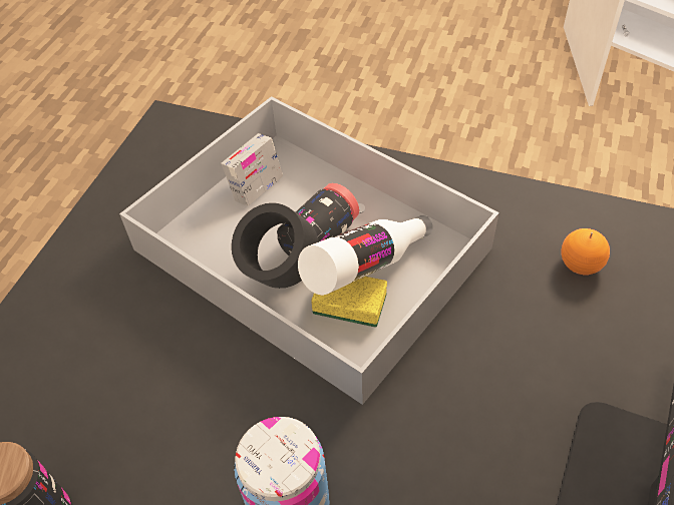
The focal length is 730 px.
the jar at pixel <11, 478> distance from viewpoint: 0.70 m
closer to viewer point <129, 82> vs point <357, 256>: Point <357, 256>
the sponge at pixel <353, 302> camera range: 0.93 m
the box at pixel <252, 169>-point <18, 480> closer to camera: Point <18, 480>
